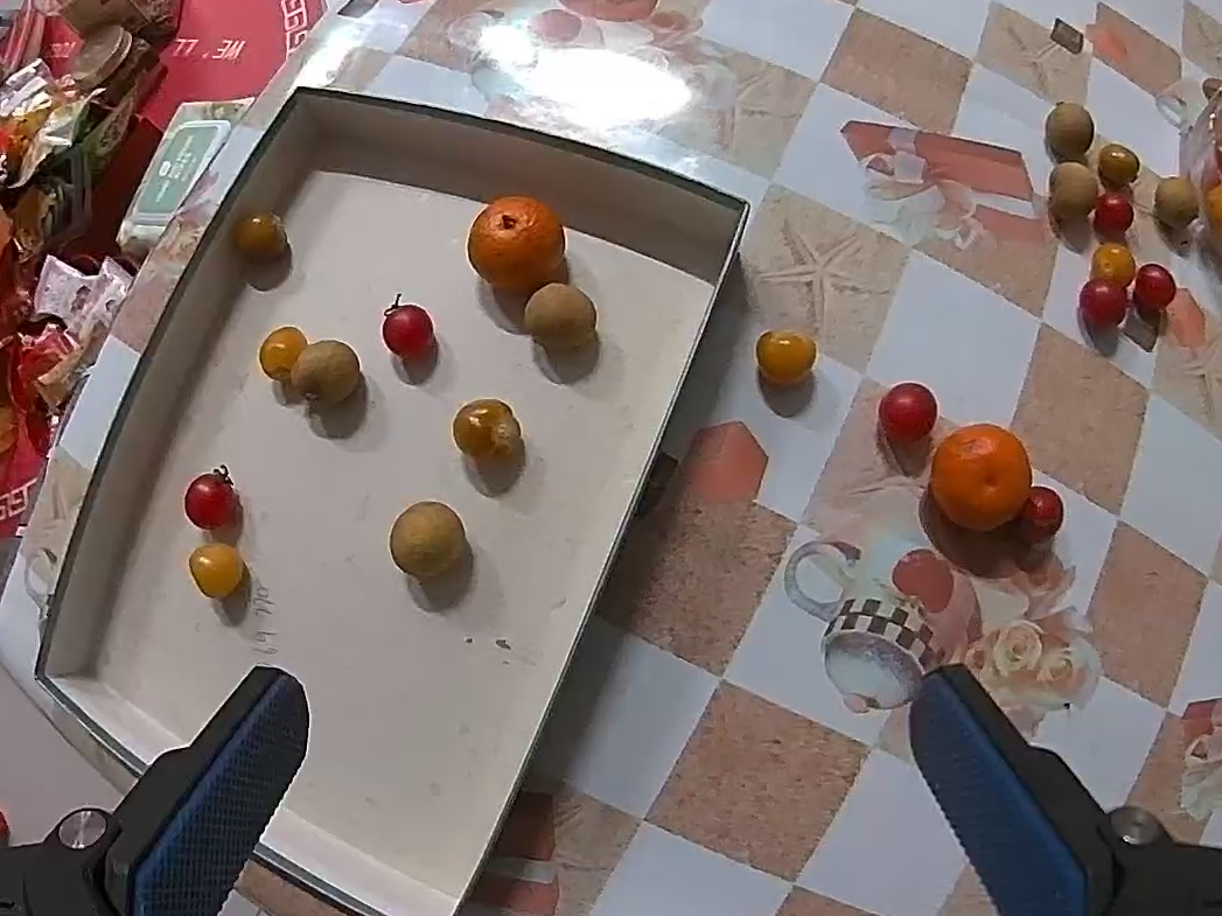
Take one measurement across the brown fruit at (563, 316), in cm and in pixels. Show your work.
Real size ≈ 2.6 cm
Endpoints: (524, 316), (595, 316)
Size in pixels = 595 − 524 = 71 px
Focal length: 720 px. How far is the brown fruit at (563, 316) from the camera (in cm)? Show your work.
Distance from the camera = focal length × real size ÷ size in pixels = 720 × 2.6 ÷ 71 = 26.4 cm
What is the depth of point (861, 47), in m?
0.287
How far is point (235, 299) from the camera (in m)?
0.284
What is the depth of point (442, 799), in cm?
24.3
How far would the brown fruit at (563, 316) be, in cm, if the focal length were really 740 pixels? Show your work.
Distance from the camera = focal length × real size ÷ size in pixels = 740 × 2.6 ÷ 71 = 27.1 cm
